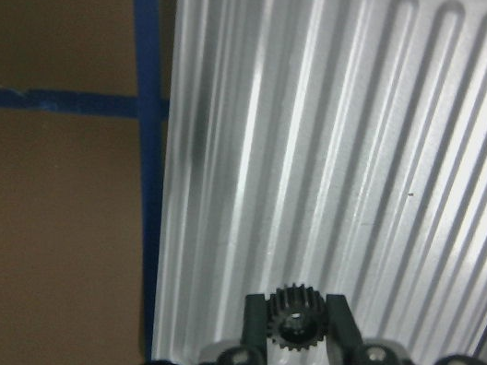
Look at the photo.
Width of the gear at column 297, row 313 please. Roughly is fine.
Answer:
2 centimetres
distance from camera to the gear at column 297, row 313? Roughly is fine.
Answer:
15 centimetres
